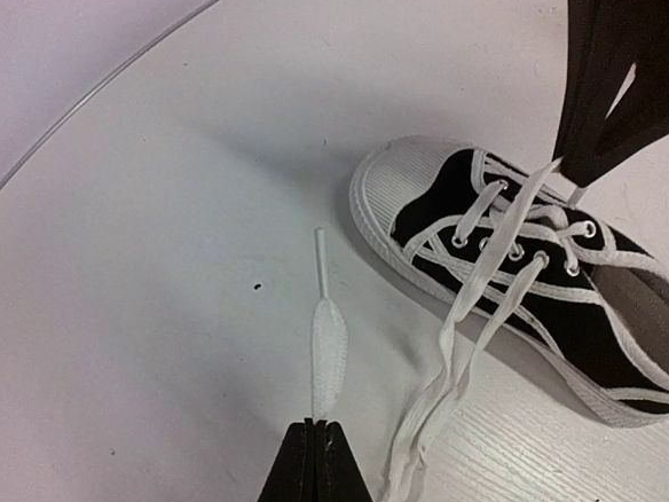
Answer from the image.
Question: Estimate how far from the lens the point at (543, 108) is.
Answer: 0.292 m

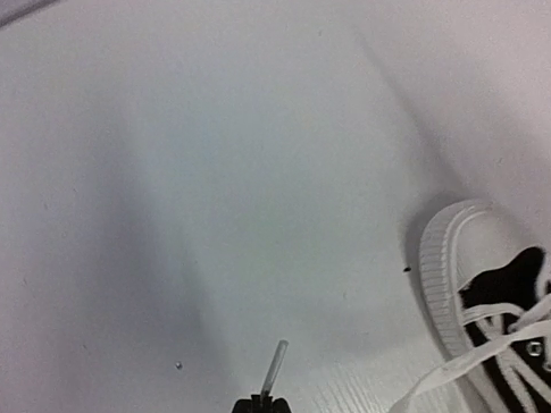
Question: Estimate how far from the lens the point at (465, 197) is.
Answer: 0.261 m

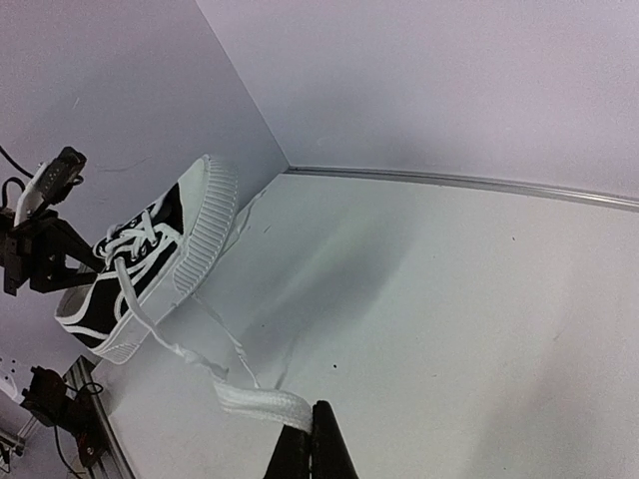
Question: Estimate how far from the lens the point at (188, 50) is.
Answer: 0.708 m

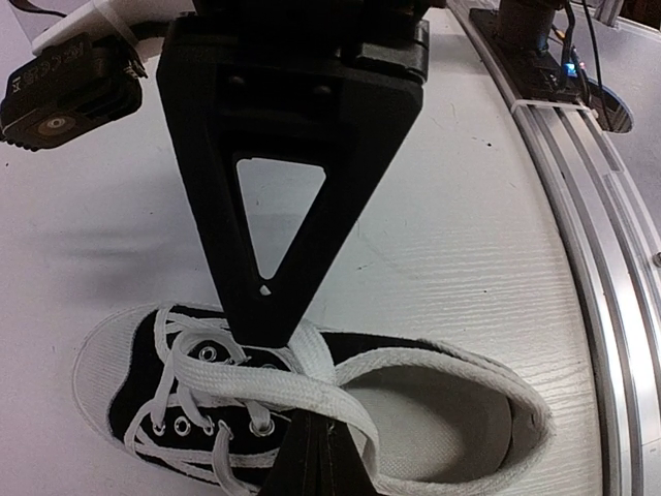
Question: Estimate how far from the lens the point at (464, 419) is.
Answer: 0.136 m

